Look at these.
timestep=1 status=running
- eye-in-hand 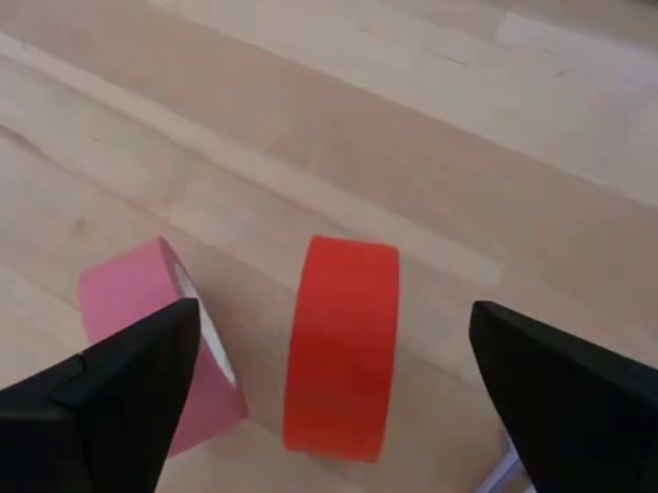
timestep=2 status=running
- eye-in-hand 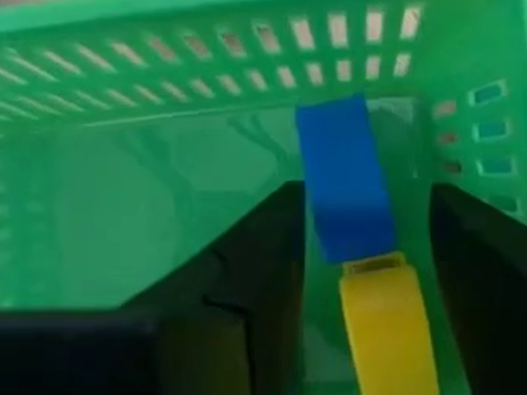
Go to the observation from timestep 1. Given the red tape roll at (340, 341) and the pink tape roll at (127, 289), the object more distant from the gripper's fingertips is the pink tape roll.
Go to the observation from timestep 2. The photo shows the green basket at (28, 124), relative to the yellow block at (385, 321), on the left.
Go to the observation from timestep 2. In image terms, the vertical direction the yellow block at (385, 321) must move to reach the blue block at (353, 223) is up.
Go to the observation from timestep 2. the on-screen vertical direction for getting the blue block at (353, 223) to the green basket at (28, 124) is up
